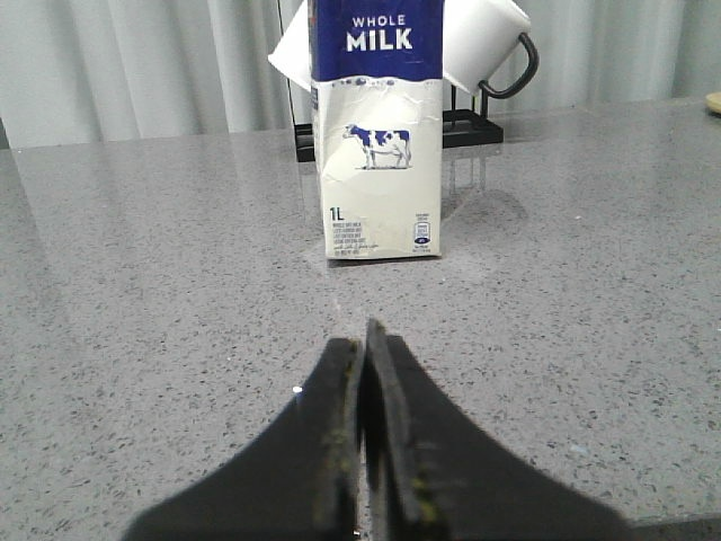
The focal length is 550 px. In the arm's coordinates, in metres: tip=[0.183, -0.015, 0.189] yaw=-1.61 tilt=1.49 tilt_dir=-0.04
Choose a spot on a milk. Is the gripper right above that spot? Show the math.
Milk: pixel (376, 90)
Where the gripper would land: below the picture
Error right in the picture ≈ 0.012 m
Error up in the picture ≈ 0.226 m
Picture right, in the arm's axes = (cos(yaw), sin(yaw)) = (cos(-1.61), sin(-1.61)) = (-0.039, -0.999)
Picture up, in the arm's axes = (-sin(yaw), cos(yaw)) = (0.999, -0.039)
Move = error right · picture right + error up · picture up = 0.012 · (-0.039, -0.999) + 0.226 · (0.999, -0.039) = (0.225, -0.021) m
New position = tip + move = (0.183, -0.015) + (0.225, -0.021) = (0.408, -0.036) m
Length of the move = √(0.225² + (-0.021)²) = 0.226 m
Lined up (within 0.02 m)? 0.226 ≥ 0.02, so no
